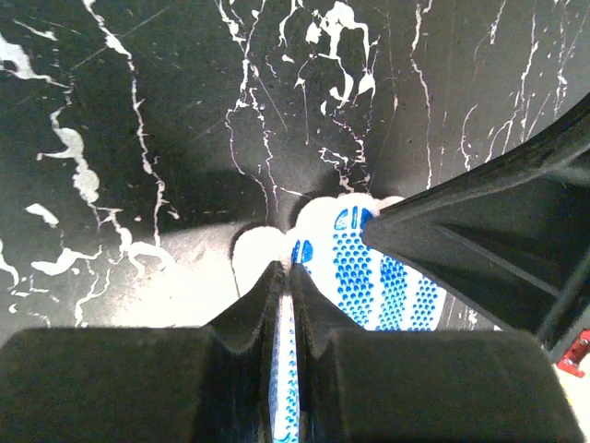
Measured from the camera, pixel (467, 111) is 0.196 m away.
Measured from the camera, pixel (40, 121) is 0.126 m away.
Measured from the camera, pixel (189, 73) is 0.139 m away.
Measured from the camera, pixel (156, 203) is 0.150 m away.
